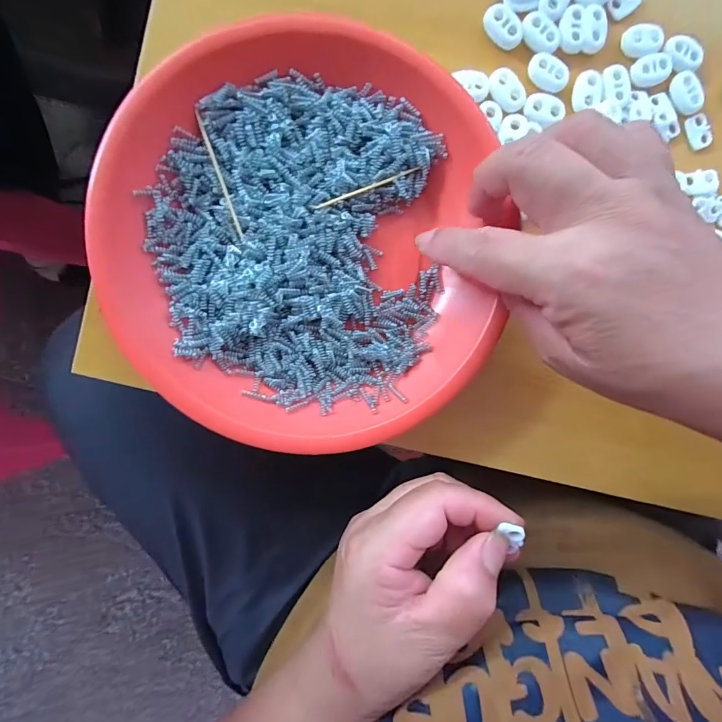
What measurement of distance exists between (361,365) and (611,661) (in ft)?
0.553

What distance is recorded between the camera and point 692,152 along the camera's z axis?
0.222 meters

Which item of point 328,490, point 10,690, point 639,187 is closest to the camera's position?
point 639,187

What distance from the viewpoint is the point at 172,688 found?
2.740 ft

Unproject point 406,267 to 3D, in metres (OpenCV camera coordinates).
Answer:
(0.025, -0.050, 0.213)

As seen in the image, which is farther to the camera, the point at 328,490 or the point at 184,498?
the point at 328,490

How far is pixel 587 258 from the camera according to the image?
132mm

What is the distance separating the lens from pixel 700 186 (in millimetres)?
219

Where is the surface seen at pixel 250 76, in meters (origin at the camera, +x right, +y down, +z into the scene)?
(-0.051, -0.132, 0.184)

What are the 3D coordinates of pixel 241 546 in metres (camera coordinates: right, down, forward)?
(-0.083, 0.129, 0.280)

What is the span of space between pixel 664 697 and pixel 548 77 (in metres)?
0.289

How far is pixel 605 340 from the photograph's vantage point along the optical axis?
13.7cm

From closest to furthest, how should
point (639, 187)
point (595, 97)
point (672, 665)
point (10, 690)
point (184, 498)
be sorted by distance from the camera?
point (639, 187), point (672, 665), point (595, 97), point (184, 498), point (10, 690)

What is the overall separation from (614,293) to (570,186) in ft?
0.134

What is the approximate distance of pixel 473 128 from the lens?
0.187 meters

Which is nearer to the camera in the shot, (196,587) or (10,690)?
(196,587)

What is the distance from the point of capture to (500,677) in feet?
0.570

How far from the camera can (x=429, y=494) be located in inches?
6.92

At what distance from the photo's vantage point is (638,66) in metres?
0.211

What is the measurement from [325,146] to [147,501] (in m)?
0.247

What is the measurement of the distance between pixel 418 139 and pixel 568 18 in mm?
107

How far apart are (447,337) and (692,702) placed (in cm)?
17.7

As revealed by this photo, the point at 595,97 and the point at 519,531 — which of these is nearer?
the point at 519,531
